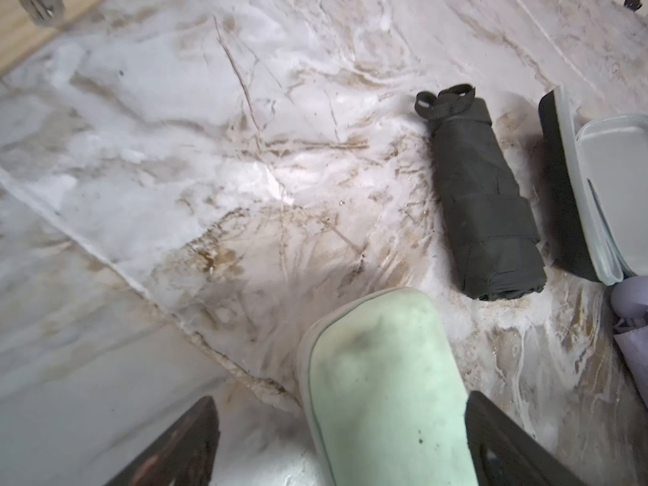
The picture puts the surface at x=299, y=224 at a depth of 18 centimetres.
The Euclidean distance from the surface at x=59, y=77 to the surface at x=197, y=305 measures 14 centimetres.
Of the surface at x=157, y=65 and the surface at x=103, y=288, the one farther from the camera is the surface at x=157, y=65.
